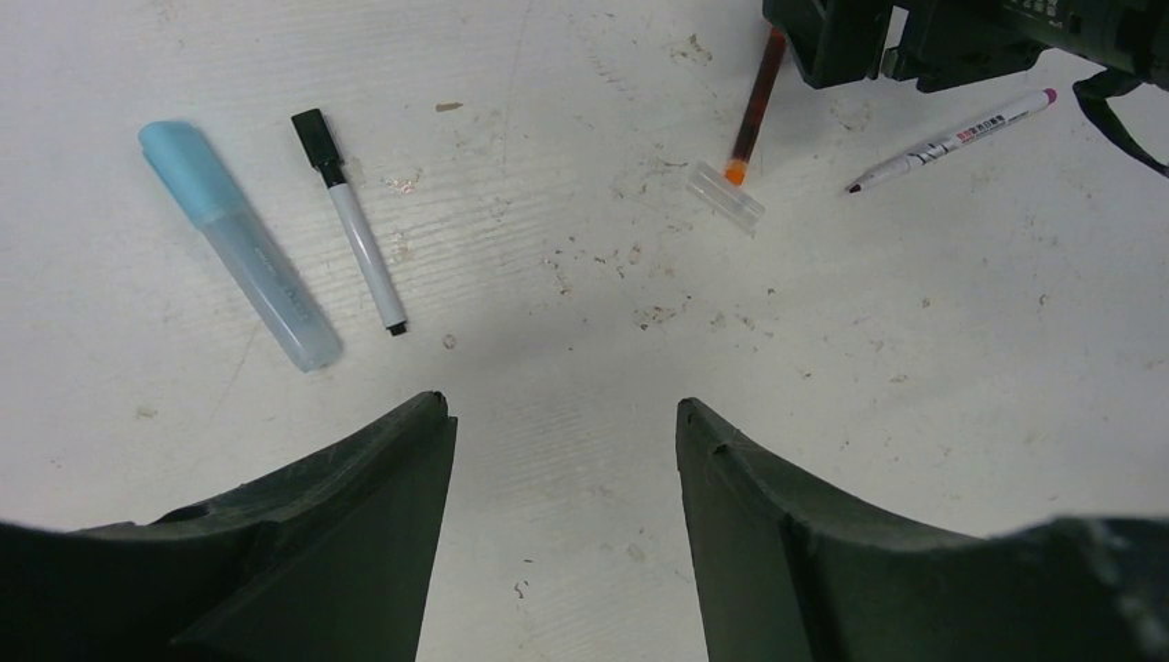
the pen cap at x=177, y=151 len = 0.044 m
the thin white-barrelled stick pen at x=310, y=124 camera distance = 0.258 m
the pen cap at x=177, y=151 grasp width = 0.023 m
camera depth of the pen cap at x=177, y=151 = 0.242 m
